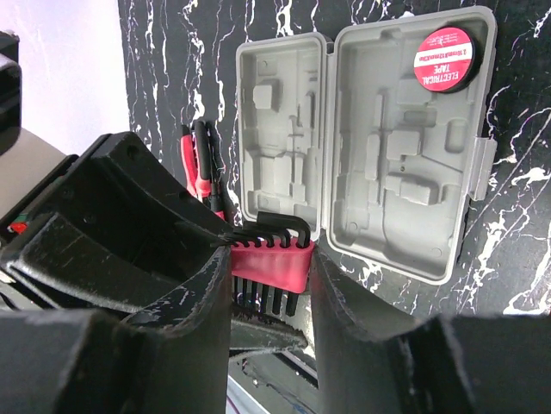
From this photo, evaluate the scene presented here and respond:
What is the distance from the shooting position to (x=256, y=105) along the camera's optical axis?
14.74 inches

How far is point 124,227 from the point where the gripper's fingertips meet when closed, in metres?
0.076

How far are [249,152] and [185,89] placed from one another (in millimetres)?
179

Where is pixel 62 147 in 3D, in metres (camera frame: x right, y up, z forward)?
(-0.402, 0.118, 0.620)

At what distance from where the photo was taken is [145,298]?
13.5 cm

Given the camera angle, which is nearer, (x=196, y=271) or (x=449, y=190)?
(x=196, y=271)

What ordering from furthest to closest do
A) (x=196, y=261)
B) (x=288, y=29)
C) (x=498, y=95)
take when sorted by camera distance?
(x=288, y=29) → (x=498, y=95) → (x=196, y=261)

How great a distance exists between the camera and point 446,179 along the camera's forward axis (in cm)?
26.4

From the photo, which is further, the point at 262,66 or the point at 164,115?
the point at 164,115

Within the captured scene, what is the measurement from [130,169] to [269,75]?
0.262 metres

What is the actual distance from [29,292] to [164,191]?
2.65 inches

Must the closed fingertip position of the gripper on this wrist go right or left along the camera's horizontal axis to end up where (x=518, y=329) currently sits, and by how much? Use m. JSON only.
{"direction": "right", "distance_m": 0.026}

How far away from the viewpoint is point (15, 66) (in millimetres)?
117

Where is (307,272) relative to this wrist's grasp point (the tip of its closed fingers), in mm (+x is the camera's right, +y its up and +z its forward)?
(11, 0, -41)

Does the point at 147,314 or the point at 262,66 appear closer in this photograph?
the point at 147,314

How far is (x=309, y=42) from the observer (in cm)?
30.8

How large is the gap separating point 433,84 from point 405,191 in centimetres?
8.4

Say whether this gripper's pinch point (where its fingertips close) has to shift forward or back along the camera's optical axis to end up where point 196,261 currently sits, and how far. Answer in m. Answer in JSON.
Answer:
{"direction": "forward", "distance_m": 0.032}

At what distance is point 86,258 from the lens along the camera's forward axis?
0.125 m

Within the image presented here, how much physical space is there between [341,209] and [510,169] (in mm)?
147

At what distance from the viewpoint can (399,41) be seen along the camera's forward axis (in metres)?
0.269

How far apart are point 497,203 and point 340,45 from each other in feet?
0.590

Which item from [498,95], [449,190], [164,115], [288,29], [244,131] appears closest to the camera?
[498,95]

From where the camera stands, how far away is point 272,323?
0.155 m

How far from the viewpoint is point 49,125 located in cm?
59.6

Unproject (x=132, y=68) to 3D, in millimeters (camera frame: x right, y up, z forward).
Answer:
(-261, 253, 595)

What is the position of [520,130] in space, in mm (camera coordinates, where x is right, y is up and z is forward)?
(169, 56, 233)
